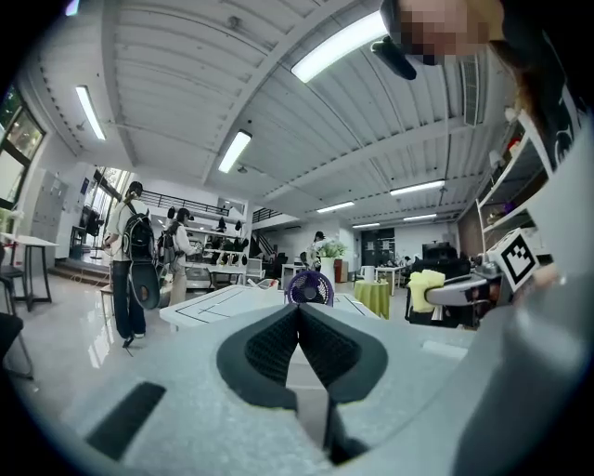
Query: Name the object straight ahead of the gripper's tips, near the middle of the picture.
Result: It is a small purple fan with a round grille.
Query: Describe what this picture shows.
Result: A wide-angle view past a dark two-fingered gripper shows a bright, high-ceilinged room with tables, shelves, long ceiling lights and several people, some standing on the left.
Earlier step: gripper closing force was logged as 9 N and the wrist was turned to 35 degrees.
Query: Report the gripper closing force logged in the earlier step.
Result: The logged gripper closing force was 9 N.
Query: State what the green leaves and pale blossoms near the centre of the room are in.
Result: A white vase.
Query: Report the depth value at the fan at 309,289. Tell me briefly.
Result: About 1.5 ft from the camera.
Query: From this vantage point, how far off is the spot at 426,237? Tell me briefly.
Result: 13.6 ft from the camera.
